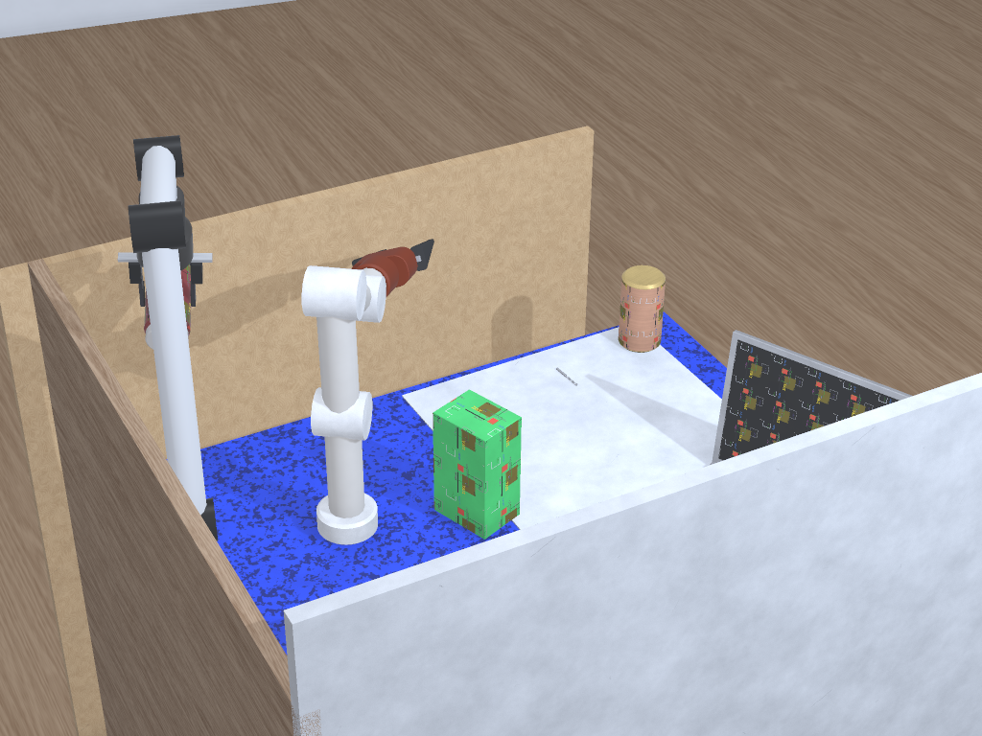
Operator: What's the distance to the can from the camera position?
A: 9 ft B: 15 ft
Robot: A
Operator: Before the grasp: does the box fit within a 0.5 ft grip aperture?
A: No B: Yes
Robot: B
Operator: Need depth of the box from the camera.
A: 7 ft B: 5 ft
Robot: A
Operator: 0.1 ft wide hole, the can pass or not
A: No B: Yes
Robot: A
